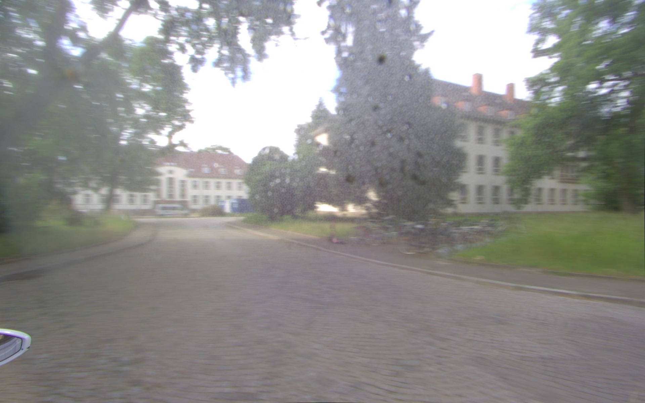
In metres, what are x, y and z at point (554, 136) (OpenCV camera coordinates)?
(17.43, -5.17, 24.78)

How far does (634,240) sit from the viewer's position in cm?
907

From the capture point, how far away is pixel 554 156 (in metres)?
24.4

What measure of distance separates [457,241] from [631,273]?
15.3ft

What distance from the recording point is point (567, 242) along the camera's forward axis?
907cm

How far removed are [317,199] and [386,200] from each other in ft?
25.4

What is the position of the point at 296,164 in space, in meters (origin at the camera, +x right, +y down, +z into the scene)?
(-2.21, -3.51, 27.99)

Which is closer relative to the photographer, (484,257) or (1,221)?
(484,257)

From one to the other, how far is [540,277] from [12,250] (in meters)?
14.4

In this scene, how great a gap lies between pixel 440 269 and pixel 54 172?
127 ft

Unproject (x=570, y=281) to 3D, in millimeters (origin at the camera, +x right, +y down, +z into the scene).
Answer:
(5351, 1533, 7122)

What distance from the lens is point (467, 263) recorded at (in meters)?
9.27

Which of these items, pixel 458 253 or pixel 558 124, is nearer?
pixel 458 253

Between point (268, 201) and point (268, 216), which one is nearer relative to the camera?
point (268, 201)

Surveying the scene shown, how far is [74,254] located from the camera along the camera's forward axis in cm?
1083

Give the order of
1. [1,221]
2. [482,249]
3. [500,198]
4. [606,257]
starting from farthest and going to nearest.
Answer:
[500,198], [1,221], [482,249], [606,257]

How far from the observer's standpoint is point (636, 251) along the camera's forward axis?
7.89 metres

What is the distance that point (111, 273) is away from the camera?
26.4 feet

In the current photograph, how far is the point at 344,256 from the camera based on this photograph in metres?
11.4

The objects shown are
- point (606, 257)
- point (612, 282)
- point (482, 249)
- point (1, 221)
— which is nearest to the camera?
point (612, 282)

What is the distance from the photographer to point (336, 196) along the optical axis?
2347cm

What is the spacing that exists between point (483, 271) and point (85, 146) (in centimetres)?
1805

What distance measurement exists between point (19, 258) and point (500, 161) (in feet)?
148
